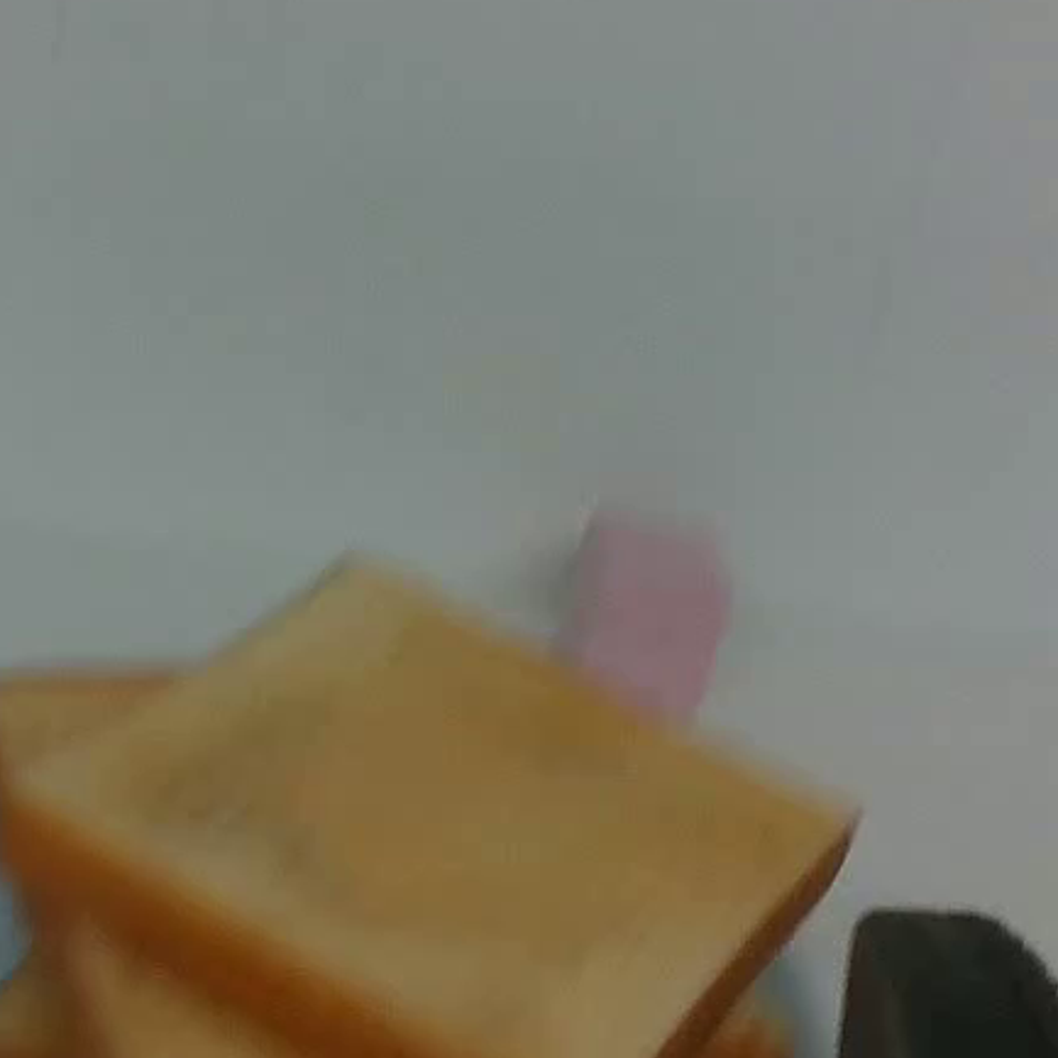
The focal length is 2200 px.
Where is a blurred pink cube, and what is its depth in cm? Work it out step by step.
Pixel: (646, 612)
Endpoints: (559, 589), (727, 631)
Size in the image = √((727 - 559)² + (631 - 589)²) = 173 px
Real size ≈ 4.5 cm
Distance = focal length × real size / size in the image = 2200 × 4.5 / 173 = 57.2 cm
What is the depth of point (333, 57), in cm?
54.3
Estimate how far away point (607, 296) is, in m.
0.58
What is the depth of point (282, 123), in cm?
54.9
